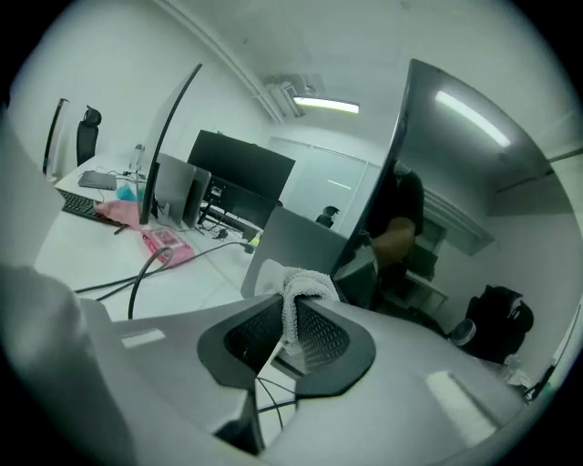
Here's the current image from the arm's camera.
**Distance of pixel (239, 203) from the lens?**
66.7cm

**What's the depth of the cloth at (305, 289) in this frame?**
9.5cm

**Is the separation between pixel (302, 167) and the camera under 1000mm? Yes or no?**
No

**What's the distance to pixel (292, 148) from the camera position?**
280.4cm

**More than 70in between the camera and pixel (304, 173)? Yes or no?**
Yes

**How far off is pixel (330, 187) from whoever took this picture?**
250.6cm

